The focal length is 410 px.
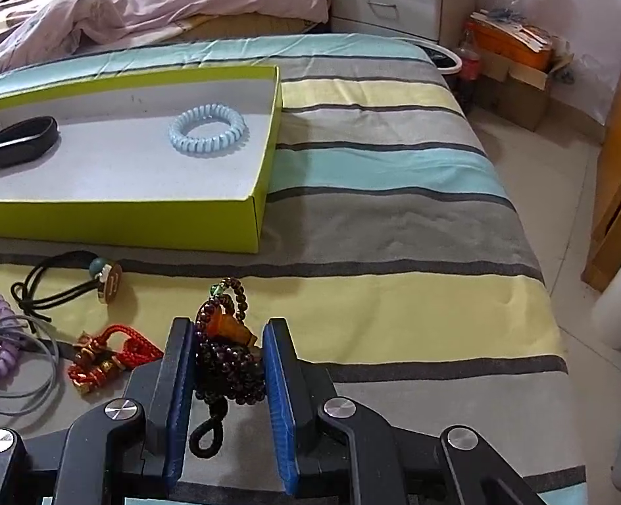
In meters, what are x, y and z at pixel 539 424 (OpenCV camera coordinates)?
(0.097, 0.069, 0.136)

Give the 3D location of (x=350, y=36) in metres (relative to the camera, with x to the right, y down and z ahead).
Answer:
(0.050, -0.220, 0.378)

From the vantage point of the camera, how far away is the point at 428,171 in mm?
234

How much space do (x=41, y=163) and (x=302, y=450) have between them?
277 millimetres

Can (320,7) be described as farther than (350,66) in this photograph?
Yes

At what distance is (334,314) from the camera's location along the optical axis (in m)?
0.172

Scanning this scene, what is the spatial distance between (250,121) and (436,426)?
225 millimetres

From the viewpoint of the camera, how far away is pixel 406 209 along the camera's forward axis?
213 mm

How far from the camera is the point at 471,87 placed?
4.087 ft

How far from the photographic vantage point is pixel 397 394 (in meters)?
0.147

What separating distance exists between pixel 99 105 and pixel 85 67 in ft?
0.437

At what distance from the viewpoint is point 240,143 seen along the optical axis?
0.252m

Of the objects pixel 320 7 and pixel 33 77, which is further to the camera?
pixel 320 7

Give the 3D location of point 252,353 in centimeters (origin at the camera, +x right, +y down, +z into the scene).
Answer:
(-1.6, 3.0, 11.5)

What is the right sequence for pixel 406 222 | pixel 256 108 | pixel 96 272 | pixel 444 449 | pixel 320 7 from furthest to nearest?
1. pixel 320 7
2. pixel 256 108
3. pixel 406 222
4. pixel 96 272
5. pixel 444 449

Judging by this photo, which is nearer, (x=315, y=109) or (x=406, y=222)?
(x=406, y=222)

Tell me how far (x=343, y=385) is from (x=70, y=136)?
0.270 metres

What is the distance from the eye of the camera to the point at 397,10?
3.454 ft

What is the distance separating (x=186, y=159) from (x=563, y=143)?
1.431m

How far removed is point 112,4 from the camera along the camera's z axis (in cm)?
72.1

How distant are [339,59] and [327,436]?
13.77 inches

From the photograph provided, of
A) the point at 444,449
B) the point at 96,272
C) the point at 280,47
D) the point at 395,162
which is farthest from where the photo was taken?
the point at 280,47

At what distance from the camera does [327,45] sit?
37.1 cm
